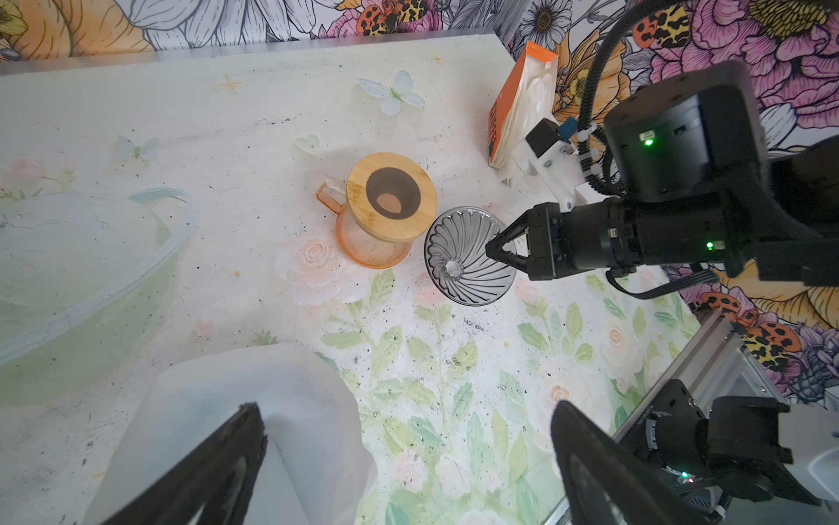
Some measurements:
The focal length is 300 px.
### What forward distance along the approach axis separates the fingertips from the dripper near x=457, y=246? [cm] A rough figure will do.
About 27 centimeters.

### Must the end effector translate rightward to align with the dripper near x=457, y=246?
Yes.

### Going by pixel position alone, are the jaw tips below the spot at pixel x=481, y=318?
Yes.

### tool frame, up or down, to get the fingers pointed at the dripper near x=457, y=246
Down.

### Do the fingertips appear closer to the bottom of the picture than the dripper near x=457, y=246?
Yes.

